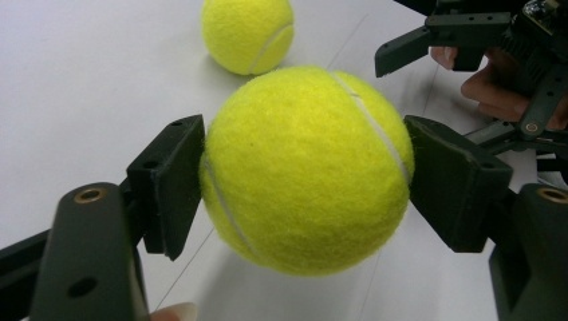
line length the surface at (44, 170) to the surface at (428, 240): 23.3cm
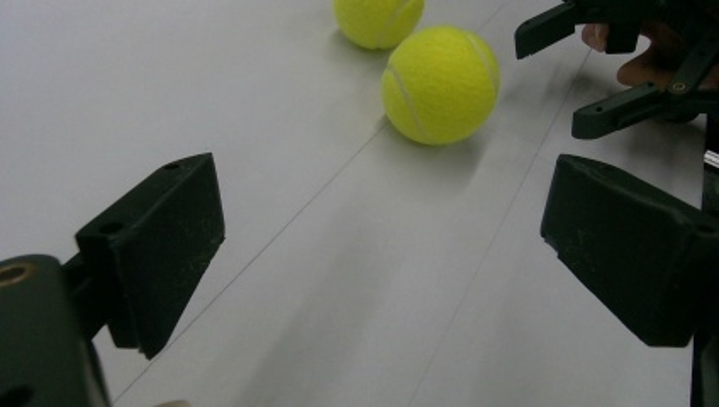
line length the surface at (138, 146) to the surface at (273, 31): 14.0cm
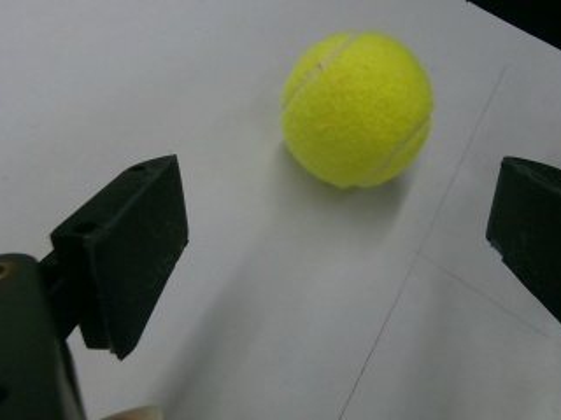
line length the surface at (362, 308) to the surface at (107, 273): 11.3cm
